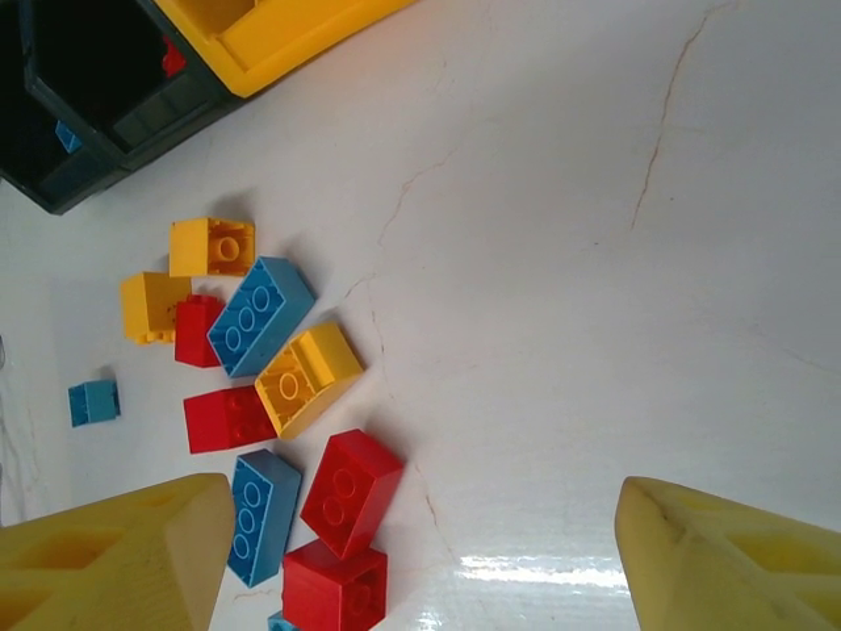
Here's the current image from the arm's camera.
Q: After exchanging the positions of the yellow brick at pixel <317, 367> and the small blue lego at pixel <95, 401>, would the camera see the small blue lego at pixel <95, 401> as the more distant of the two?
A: no
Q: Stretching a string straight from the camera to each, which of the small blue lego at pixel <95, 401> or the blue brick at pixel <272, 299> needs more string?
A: the small blue lego
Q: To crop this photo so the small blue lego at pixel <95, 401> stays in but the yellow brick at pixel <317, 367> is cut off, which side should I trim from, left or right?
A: right
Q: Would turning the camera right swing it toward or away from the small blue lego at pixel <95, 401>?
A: away from
